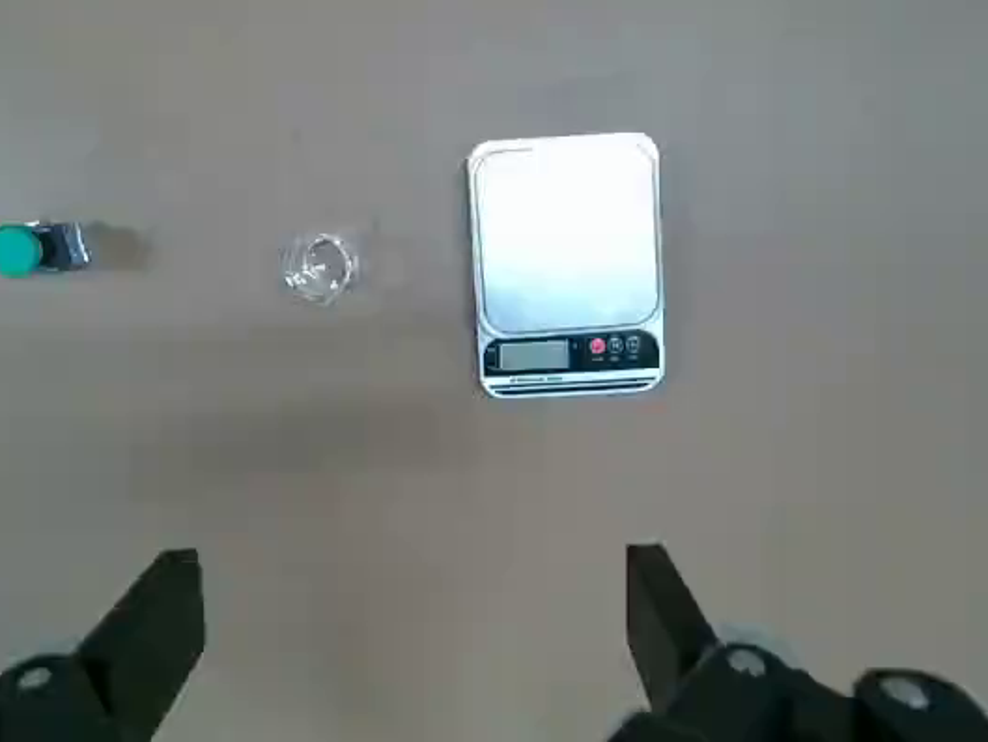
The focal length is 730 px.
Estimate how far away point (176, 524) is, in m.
0.621
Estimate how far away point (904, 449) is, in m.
0.600
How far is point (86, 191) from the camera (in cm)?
59.0
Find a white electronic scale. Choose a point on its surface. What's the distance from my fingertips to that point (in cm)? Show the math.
Where the fingertips would meet: at (420, 550), depth ≈ 15.6 cm
White electronic scale: at (568, 266), depth ≈ 56.1 cm
Ahead = object depth − fingertip depth = 56.1 − 15.6 = 40.5 cm
Right of the fingertips ≈ 9.3 cm
Down from the fingertips ≈ -7.8 cm
Total distance = √(ahead² + right² + down²) = √(40.5² + 9.3² + (-7.8)²) = 42.3 cm
